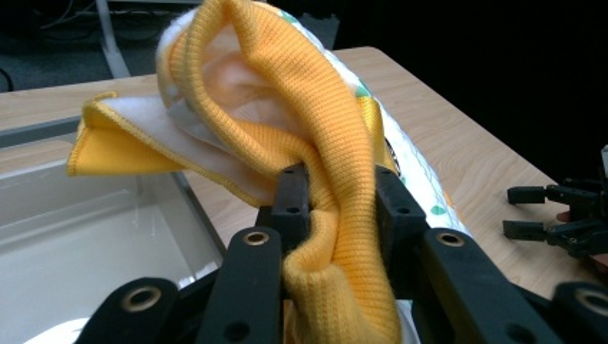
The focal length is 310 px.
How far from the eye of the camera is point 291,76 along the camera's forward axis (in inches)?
3.81

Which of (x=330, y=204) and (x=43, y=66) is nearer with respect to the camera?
(x=330, y=204)

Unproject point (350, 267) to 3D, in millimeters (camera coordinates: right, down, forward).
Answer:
(12, 24, 80)

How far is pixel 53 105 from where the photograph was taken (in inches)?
13.50

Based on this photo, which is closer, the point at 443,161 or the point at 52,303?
the point at 52,303

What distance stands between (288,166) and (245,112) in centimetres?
2.6

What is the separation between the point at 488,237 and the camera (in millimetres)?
368

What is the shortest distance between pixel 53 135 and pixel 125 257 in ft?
0.350

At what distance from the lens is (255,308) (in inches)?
2.03

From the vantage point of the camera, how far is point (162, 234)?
0.893ft

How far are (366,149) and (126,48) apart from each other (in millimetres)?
1801

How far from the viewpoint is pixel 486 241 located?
362 mm

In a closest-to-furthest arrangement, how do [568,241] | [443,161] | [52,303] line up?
[52,303] → [568,241] → [443,161]

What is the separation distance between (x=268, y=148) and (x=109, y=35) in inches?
64.52

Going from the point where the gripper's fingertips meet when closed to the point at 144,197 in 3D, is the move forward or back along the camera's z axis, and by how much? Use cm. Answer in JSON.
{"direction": "forward", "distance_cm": 17.3}

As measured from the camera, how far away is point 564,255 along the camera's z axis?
1.238 ft

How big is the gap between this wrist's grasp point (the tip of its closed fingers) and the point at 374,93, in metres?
0.452

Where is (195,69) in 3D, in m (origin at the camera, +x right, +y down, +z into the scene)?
(-0.032, -0.030, 0.092)

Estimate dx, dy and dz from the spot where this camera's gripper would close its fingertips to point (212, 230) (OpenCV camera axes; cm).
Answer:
(-6.7, 2.9, 8.2)

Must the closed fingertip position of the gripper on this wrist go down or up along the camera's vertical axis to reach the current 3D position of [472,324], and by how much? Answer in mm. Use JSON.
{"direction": "down", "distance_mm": 17}

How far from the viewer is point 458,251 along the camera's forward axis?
66mm

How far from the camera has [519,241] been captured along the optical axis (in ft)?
1.235

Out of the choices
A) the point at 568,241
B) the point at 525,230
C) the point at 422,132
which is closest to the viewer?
the point at 568,241

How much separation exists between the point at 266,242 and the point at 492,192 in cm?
44.6

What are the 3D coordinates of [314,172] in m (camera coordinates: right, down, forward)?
(0.003, 0.000, 0.099)

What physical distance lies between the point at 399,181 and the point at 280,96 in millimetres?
47

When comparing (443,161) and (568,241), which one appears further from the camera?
(443,161)
